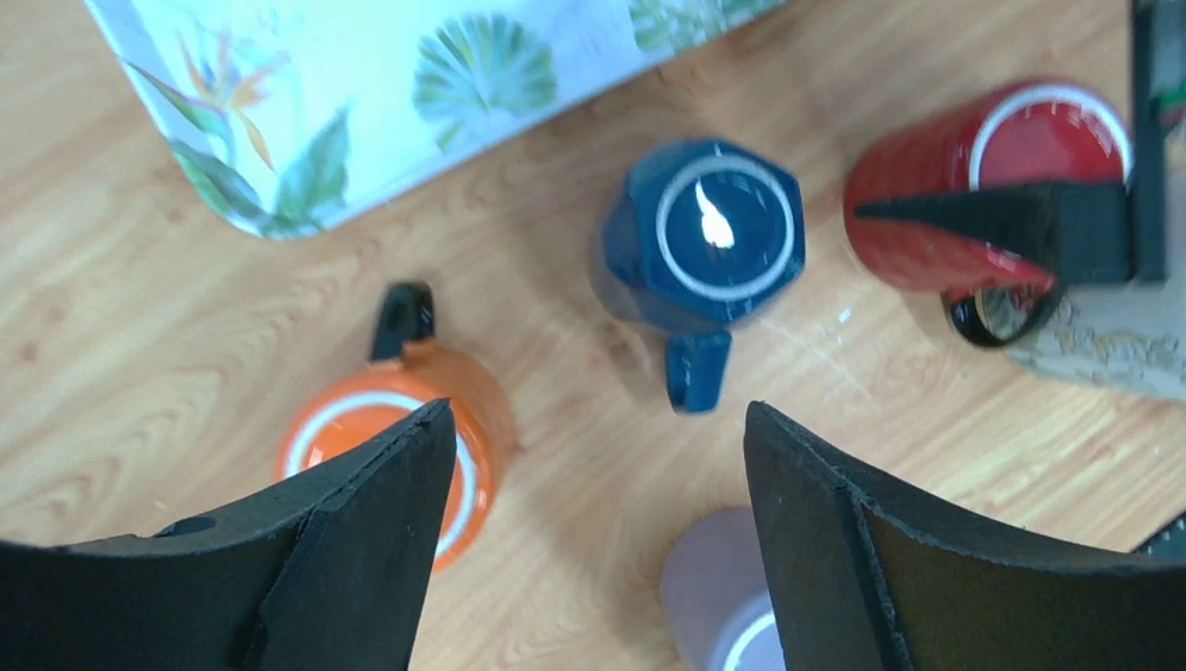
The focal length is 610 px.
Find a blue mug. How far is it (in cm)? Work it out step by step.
Position in the image: (698, 243)
Edge pixels: (610, 214), (758, 308)
Size in the image = √((758 − 610)² + (308 − 214)²) = 175 px
Physical size ≈ 6.2 cm
Depth = focal length × physical size ÷ size in the image = 610 × 6.2 ÷ 175 = 21.6 cm
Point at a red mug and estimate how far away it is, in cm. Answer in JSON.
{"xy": [1039, 133], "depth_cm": 23.8}
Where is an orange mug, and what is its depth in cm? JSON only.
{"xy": [417, 371], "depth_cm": 24.0}
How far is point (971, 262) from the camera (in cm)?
24.9
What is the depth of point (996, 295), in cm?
31.6
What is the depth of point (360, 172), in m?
0.294
